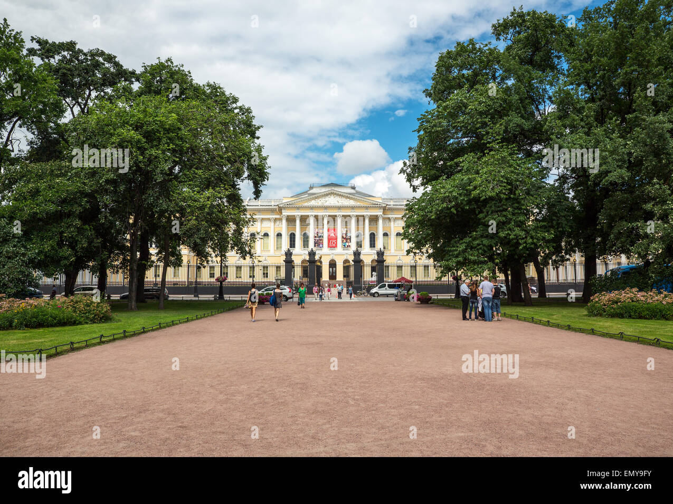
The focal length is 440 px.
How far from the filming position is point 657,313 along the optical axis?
14.4 m

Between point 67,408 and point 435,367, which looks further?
point 435,367

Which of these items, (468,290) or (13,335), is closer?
(13,335)

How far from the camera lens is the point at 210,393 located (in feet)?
19.4

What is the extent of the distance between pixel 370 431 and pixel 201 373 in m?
3.85

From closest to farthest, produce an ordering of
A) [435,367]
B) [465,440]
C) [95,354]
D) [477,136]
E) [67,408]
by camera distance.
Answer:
[465,440]
[67,408]
[435,367]
[95,354]
[477,136]

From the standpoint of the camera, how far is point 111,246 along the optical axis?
76.4 feet

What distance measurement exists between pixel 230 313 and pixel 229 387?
14919mm

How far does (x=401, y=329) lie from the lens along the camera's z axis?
44.7 ft

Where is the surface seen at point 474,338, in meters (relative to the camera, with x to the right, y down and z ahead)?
(3.56, 2.23, 11.27)

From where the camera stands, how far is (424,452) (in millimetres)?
3755

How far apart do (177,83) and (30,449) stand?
25.8 metres

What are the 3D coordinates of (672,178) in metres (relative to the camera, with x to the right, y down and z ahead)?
(12.52, -2.72, 16.37)

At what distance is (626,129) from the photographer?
2025cm

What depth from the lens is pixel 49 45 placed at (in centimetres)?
2541

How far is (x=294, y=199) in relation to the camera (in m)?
73.7

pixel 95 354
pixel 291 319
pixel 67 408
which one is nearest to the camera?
pixel 67 408

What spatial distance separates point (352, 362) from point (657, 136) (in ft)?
52.7

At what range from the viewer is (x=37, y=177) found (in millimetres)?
19568

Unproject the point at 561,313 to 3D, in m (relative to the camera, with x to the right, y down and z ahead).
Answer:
(9.02, 2.49, 17.59)

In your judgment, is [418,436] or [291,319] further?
[291,319]

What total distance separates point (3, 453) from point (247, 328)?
10326 millimetres

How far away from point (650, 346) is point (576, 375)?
13.5ft
